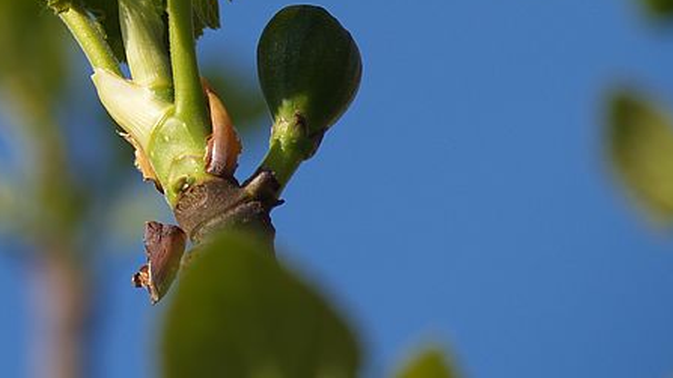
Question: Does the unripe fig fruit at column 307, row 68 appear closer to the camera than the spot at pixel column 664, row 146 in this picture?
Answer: Yep.

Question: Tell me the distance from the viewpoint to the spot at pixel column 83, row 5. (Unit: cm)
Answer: 37.3 cm.

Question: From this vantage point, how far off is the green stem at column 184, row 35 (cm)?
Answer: 35.2 cm.

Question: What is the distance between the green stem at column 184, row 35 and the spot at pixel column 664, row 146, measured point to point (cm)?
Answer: 15.9 cm.

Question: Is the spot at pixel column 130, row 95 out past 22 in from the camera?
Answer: Nope.

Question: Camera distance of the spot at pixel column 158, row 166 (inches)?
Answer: 13.4 in.

